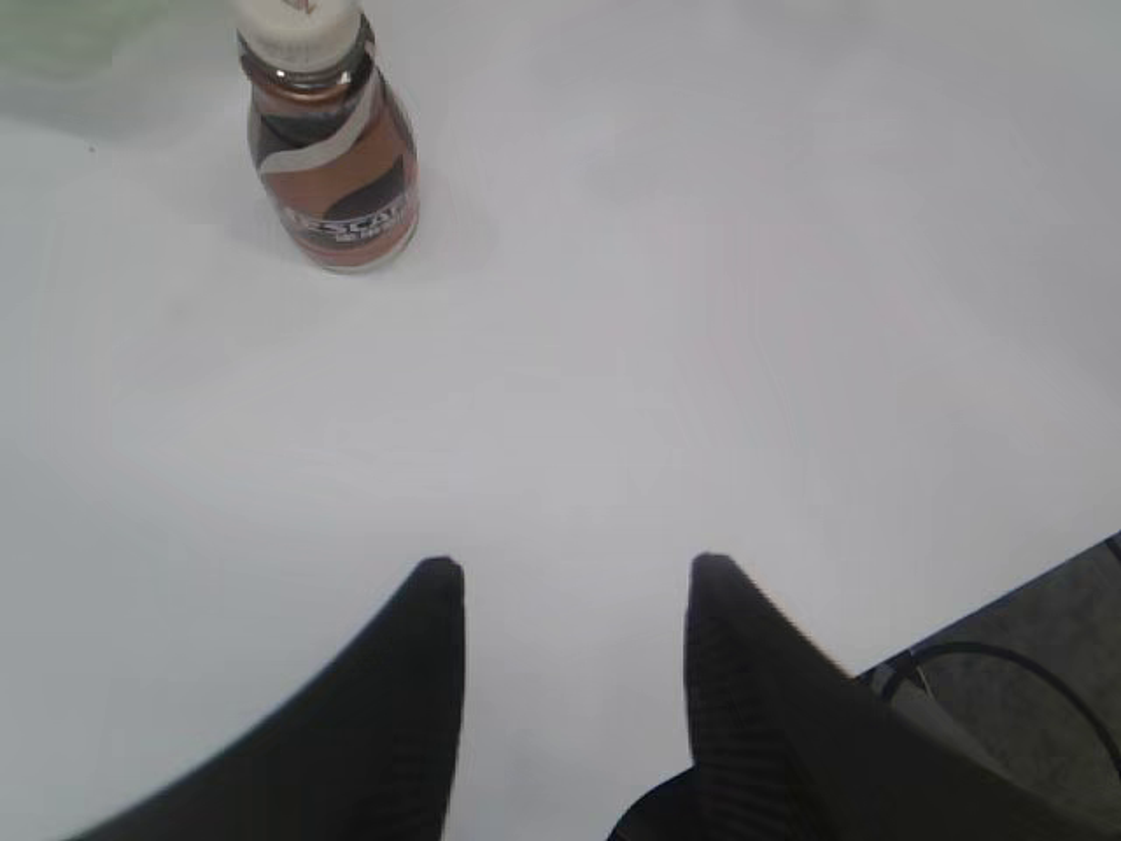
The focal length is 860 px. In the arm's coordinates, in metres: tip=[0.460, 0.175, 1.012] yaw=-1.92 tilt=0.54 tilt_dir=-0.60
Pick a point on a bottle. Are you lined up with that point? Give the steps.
Bottle: pixel (333, 149)
Spot straight below the gripper: (479, 552)
Error right in the image ~ -0.056 m
Error up in the image ~ 0.131 m
Image right, in the arm's axes = (cos(yaw), sin(yaw)) = (cos(-1.92), sin(-1.92)) = (-0.342, -0.940)
Image up, in the arm's axes = (-sin(yaw), cos(yaw)) = (0.940, -0.342)
Move = error right * image right + error up * image up = -0.056 * (-0.342, -0.940) + 0.131 * (0.940, -0.342) = (0.142, 0.008) m
Target = tip + move = (0.460, 0.175) + (0.142, 0.008) = (0.602, 0.183) m
Length of the move = sqrt(0.142**2 + 0.008**2) = 0.142 m
Lined up (within 0.02 m)? 0.142 >= 0.02, so no
